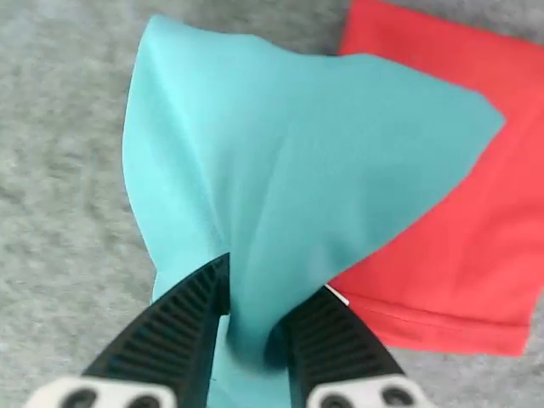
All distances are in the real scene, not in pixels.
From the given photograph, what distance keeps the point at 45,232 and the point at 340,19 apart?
0.664ft

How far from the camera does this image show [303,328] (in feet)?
0.32

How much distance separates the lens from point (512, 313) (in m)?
0.21

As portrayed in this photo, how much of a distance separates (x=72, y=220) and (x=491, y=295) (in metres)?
0.24

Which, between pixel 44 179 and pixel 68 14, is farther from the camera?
pixel 44 179

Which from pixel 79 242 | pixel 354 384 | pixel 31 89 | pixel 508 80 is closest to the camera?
pixel 354 384

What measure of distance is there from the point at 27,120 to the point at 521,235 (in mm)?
272

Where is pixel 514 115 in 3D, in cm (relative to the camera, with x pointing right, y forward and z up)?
(11.3, 18.5, 4.3)

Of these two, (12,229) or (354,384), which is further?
(12,229)

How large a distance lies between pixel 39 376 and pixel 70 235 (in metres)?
0.10

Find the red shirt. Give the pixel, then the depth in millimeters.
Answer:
[459,229], 203 millimeters

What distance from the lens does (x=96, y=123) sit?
20.8cm

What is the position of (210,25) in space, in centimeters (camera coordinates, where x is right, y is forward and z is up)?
(-3.5, 19.5, 9.1)

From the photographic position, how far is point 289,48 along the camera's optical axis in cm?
19.9

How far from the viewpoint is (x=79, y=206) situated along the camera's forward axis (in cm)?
22.0

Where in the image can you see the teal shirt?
[281,152]

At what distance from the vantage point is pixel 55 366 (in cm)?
24.9

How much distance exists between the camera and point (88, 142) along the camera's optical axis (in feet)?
0.69

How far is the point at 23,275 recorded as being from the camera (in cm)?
23.1
